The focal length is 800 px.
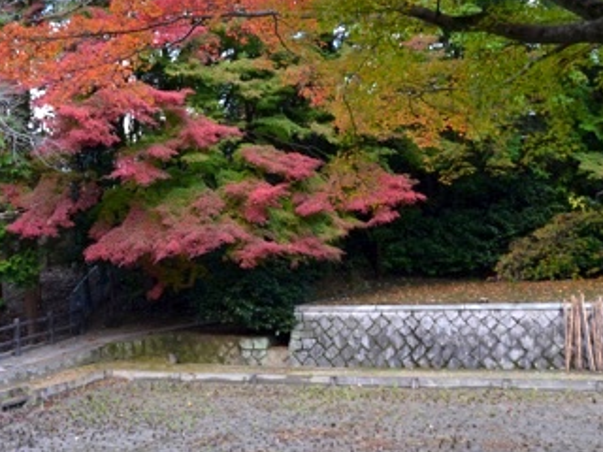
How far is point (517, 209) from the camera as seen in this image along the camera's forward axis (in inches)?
872

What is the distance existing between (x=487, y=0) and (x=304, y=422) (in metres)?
12.0

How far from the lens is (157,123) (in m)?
16.1

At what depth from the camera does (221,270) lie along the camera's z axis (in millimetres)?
17884

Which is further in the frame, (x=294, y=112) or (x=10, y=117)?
(x=294, y=112)

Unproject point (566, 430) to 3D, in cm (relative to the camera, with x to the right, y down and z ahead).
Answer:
(327, 255, 1034)

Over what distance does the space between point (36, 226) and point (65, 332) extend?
4.31 meters

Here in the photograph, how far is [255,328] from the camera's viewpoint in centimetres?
1776

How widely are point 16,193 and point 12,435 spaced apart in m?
7.03

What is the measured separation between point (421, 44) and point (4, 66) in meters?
6.84

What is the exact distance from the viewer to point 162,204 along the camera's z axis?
15618 millimetres

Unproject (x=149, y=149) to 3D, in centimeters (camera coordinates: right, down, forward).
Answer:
(-295, -148, 1534)

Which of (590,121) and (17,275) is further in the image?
(590,121)

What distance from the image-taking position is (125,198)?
54.2ft

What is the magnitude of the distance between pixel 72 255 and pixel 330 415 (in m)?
9.46

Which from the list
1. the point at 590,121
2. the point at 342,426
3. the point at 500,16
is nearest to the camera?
the point at 500,16

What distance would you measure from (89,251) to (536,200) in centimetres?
1222

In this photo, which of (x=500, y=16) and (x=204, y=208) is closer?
(x=500, y=16)

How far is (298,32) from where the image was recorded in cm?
876

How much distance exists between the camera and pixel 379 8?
5757 millimetres

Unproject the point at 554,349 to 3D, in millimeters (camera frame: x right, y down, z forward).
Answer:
(4552, 2239, 15024)

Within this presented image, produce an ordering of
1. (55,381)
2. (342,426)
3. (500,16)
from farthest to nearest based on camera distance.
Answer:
1. (55,381)
2. (342,426)
3. (500,16)

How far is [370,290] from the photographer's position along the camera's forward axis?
69.9ft
